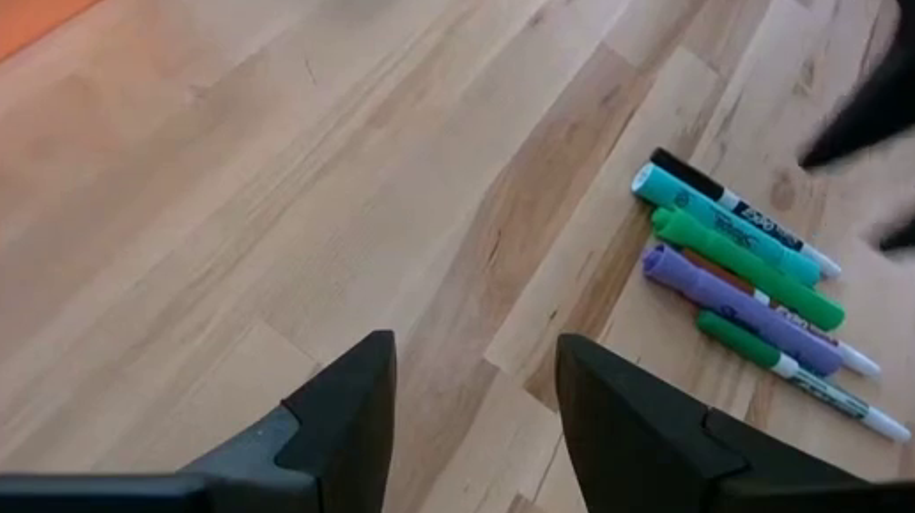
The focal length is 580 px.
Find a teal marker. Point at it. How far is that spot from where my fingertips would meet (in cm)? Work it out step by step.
Where the fingertips would meet: at (486, 364), depth ≈ 11.0 cm
Teal marker: at (655, 186), depth ≈ 31.6 cm
Ahead = object depth − fingertip depth = 31.6 − 11.0 = 20.6 cm
Right of the fingertips ≈ 11.3 cm
Down from the fingertips ≈ -6.2 cm
Total distance = √(ahead² + right² + down²) = √(20.6² + 11.3² + (-6.2)²) = 24.3 cm
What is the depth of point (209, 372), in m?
0.224
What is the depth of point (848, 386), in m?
0.323
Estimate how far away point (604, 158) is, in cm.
33.3
